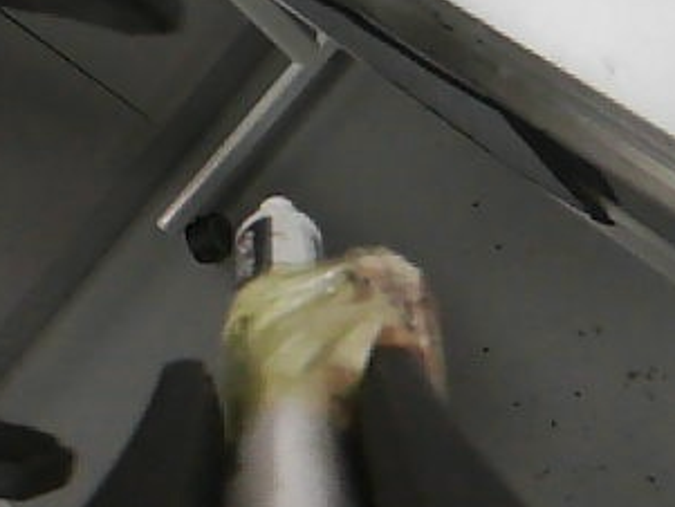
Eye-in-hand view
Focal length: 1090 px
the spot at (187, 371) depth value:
0.11 m
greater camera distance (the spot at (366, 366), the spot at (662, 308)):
the spot at (662, 308)
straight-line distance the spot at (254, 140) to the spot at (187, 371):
1.34 m
